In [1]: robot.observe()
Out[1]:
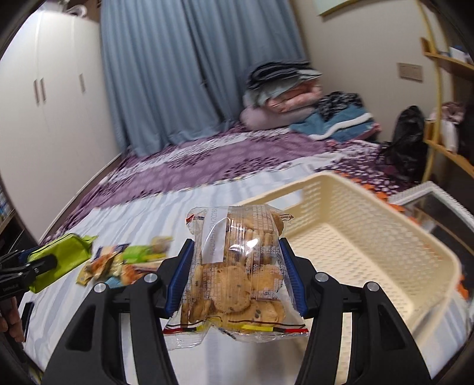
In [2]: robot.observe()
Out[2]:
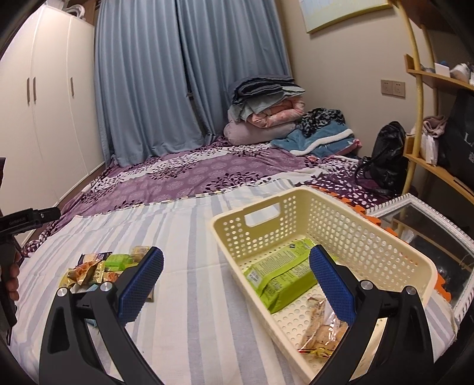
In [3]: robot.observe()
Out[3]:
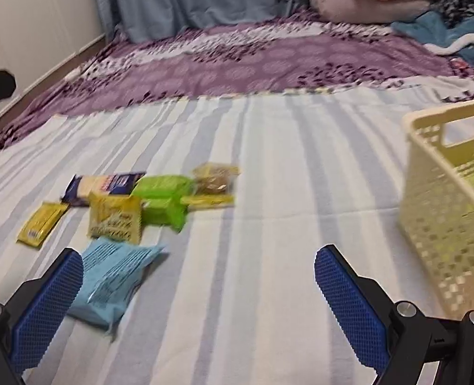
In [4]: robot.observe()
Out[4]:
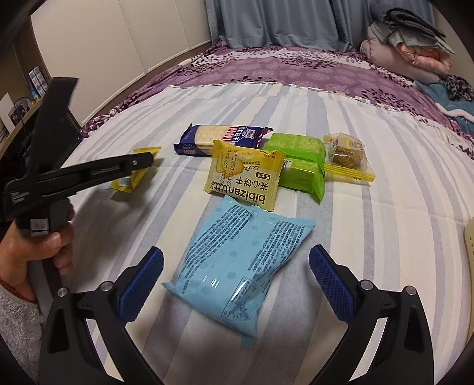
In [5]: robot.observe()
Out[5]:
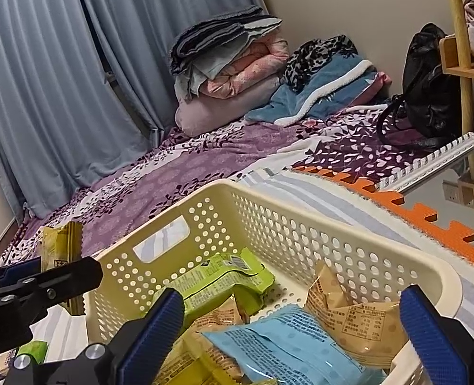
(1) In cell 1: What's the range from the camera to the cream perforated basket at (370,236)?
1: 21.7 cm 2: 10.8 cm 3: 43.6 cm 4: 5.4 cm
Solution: 1
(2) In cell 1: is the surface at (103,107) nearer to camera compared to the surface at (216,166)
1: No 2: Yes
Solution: 1
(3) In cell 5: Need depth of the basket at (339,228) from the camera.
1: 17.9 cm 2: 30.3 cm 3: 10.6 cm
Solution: 1
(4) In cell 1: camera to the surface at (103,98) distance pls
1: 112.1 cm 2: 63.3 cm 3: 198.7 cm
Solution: 1
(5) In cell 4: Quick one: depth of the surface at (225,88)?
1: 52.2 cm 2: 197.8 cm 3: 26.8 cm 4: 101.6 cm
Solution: 1
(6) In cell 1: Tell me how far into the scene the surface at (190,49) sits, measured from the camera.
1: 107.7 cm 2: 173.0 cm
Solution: 1
